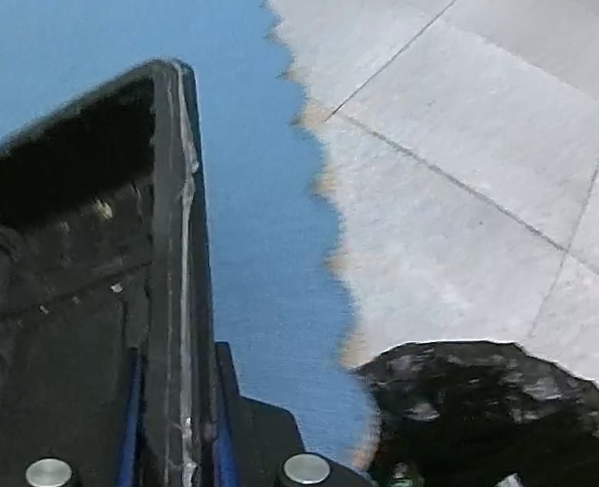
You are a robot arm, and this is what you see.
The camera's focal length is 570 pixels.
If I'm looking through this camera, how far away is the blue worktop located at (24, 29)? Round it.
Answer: approx. 31cm
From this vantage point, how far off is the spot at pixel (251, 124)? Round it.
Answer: approx. 26cm
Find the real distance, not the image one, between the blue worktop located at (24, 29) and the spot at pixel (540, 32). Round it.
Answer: approx. 139cm
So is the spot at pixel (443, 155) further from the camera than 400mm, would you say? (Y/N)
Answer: Y
